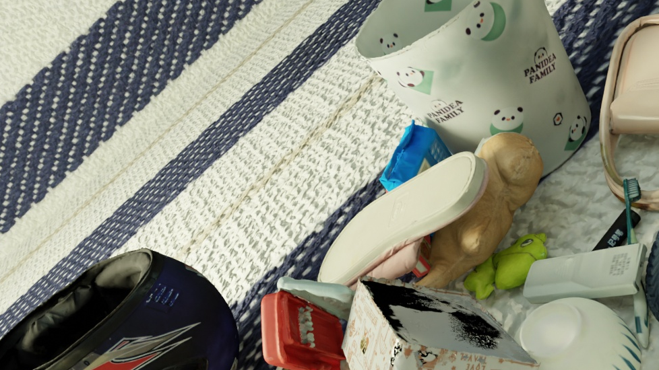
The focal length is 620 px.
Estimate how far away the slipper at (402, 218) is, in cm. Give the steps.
Edge pixels: (319, 270), (487, 166)
True size across the view: about 22.5 cm
Size in pixels = sqrt((487 - 319)^2 + (270 - 166)^2) = 198 px
Depth = focal length * true size / size in pixels = 620 * 22.5 / 198 = 70.5 cm
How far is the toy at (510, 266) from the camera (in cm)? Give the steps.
Edge pixels: (465, 288), (546, 238)
True size across the view: about 10.8 cm
Size in pixels = sqrt((546 - 465)^2 + (288 - 238)^2) = 95 px
Depth = focal length * true size / size in pixels = 620 * 10.8 / 95 = 70.5 cm
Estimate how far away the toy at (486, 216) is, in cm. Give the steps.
Edge pixels: (523, 135), (441, 288)
True size across the view: about 19.9 cm
Size in pixels = sqrt((523 - 441)^2 + (288 - 135)^2) = 174 px
Depth = focal length * true size / size in pixels = 620 * 19.9 / 174 = 70.9 cm
